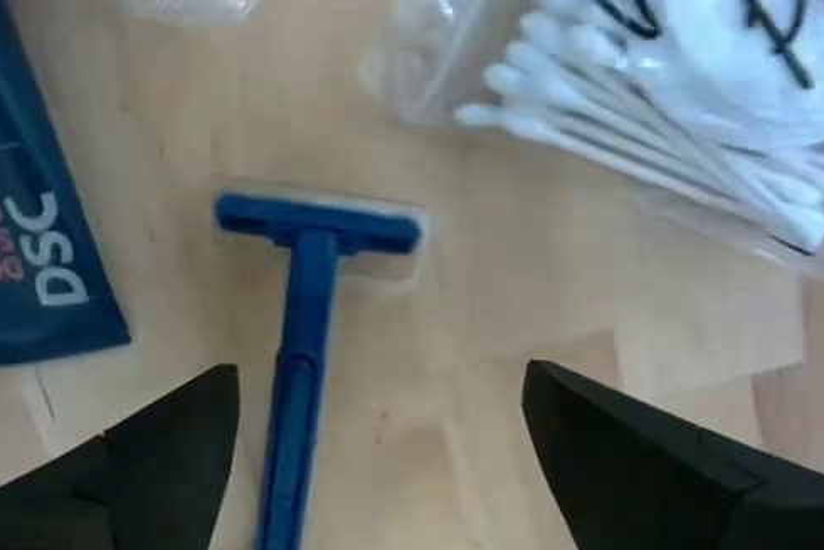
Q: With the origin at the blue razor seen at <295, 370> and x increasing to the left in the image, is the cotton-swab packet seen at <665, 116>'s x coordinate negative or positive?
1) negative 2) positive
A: 1
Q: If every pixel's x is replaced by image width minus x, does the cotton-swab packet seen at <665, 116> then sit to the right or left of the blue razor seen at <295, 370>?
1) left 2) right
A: 1
